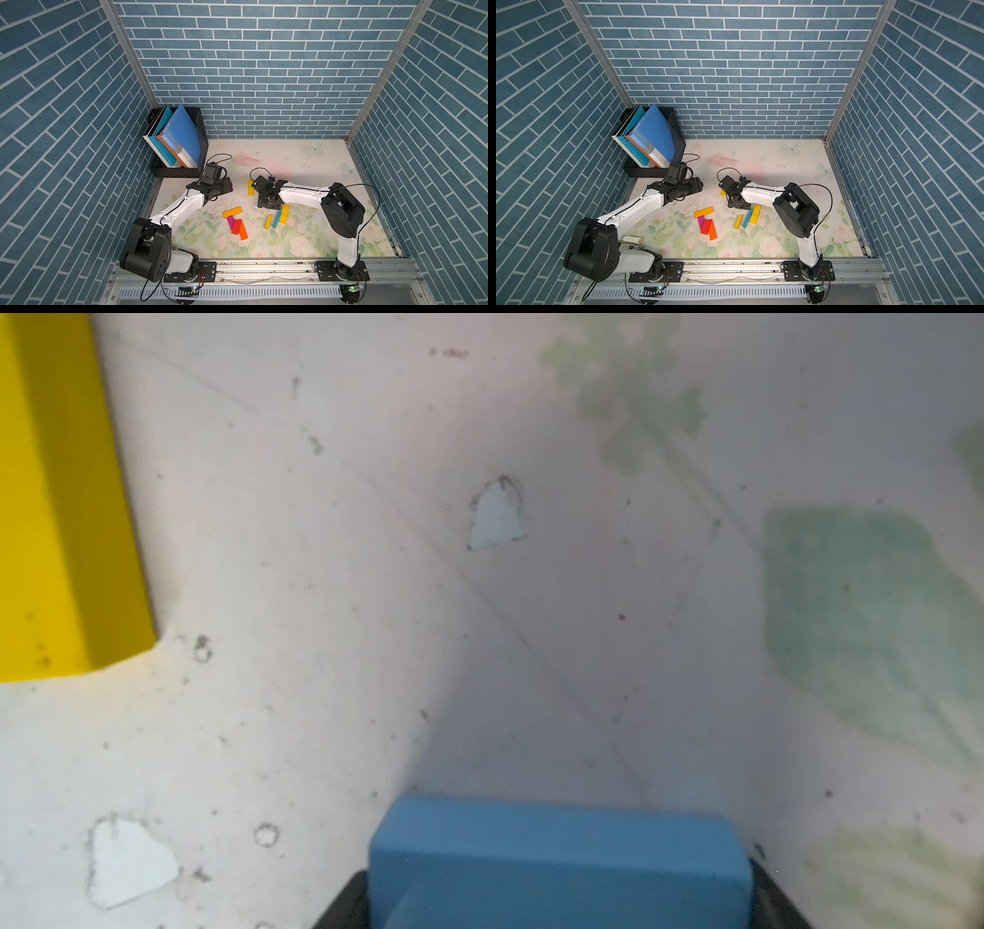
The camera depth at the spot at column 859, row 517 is 79 mm.
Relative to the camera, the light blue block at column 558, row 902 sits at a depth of 85 mm.
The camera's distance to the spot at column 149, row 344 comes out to 92 mm.
